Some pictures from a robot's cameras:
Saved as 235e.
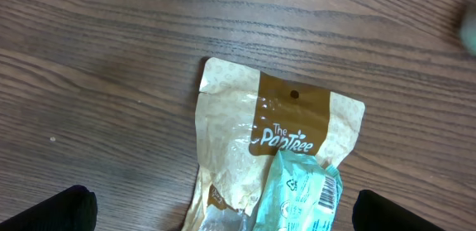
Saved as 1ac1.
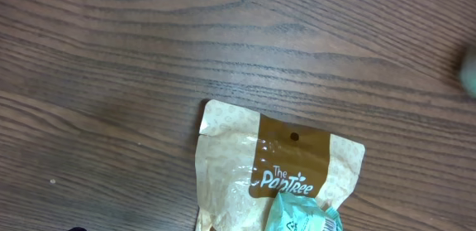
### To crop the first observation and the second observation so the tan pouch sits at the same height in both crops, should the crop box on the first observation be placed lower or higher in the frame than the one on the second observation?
higher

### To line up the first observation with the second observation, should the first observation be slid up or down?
down

